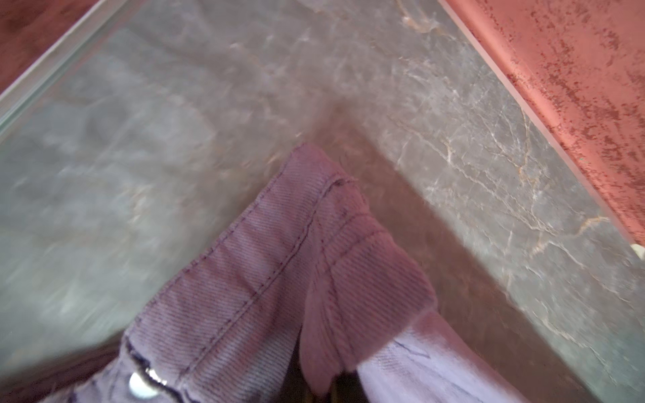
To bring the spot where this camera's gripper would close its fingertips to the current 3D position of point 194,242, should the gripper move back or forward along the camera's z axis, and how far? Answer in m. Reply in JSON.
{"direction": "forward", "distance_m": 0.064}

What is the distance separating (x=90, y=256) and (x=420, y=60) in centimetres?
28.5

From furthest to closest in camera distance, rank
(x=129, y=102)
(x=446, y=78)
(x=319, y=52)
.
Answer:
(x=446, y=78), (x=319, y=52), (x=129, y=102)

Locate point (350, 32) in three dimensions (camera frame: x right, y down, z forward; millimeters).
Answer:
(25, -128, 185)

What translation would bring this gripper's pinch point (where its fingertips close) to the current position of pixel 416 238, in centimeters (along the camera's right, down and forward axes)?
(8.5, -1.8, 10.4)

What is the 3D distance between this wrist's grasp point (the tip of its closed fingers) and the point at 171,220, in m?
0.125

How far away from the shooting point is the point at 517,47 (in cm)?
21.7

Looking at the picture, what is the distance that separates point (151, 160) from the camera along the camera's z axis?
153 millimetres

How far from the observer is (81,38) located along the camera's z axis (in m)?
0.145

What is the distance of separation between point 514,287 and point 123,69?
1.214 feet

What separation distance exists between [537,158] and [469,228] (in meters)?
0.106

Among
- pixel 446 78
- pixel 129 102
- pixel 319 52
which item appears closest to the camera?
pixel 129 102

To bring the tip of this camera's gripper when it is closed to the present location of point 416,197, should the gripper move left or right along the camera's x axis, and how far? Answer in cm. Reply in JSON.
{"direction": "right", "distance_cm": 8.4}

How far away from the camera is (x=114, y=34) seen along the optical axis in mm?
148

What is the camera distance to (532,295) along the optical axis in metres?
0.230

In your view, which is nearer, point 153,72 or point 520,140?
point 153,72

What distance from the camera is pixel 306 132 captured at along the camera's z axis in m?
0.177

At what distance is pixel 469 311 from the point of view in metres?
0.213

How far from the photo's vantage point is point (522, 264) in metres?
0.227

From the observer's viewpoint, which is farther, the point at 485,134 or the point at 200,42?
the point at 485,134

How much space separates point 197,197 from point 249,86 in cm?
8.4

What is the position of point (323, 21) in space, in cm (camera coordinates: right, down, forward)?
(0.3, -13.3, 18.0)

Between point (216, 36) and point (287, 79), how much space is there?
55 millimetres

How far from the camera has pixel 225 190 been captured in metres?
0.164

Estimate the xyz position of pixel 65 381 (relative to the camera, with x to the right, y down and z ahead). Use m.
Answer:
(-0.159, 0.106, 0.140)

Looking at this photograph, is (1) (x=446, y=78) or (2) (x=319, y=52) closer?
(2) (x=319, y=52)

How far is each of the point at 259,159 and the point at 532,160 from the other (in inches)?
10.57
